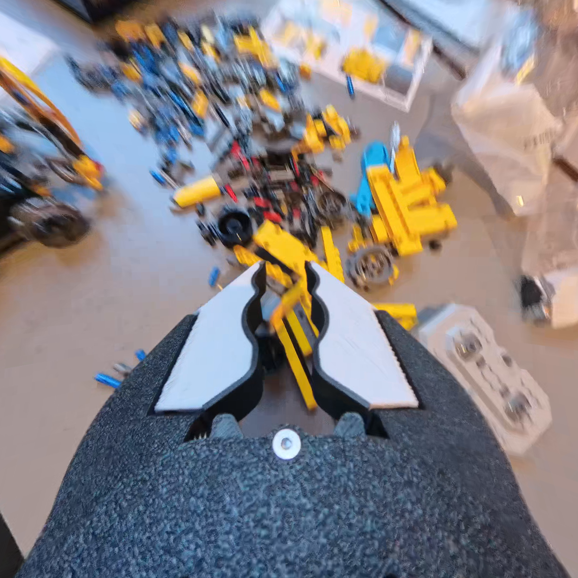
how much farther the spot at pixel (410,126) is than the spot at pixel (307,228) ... 4.8 cm
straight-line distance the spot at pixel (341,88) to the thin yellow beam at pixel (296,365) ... 30.5 cm
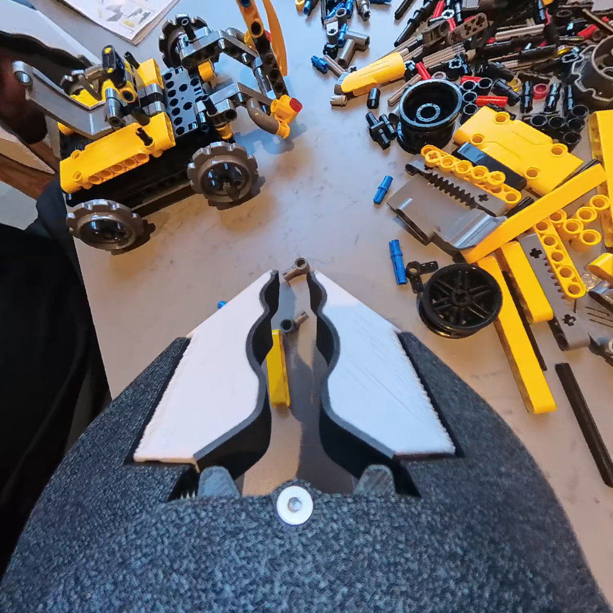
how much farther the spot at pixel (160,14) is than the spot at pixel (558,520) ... 21.0 cm
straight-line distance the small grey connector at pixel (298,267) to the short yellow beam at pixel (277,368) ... 5.5 cm
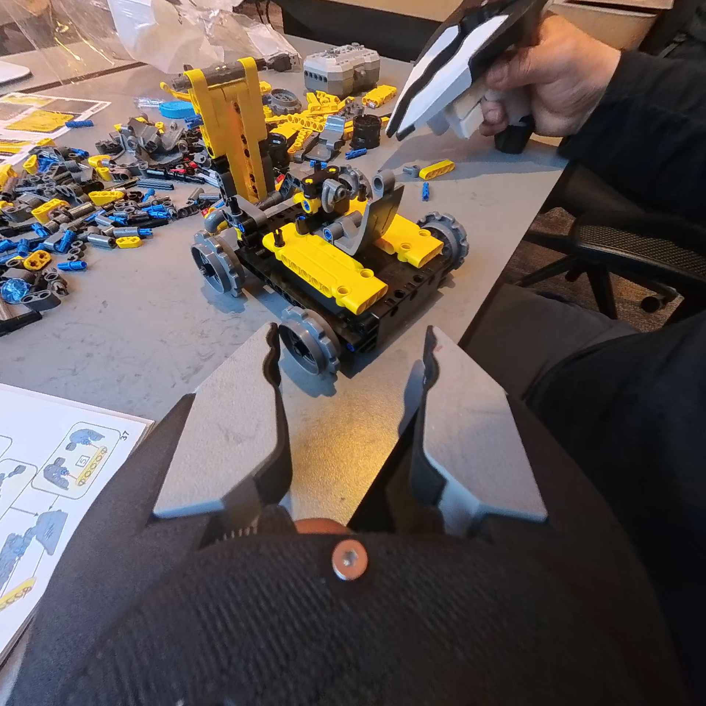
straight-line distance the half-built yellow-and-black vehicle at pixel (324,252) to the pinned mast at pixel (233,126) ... 10.6 cm
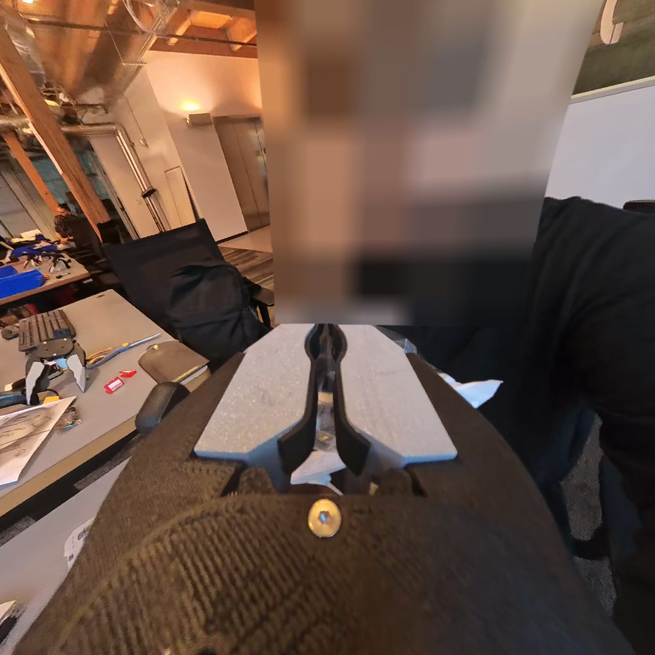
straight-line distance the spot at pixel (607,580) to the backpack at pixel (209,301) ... 136.4 cm
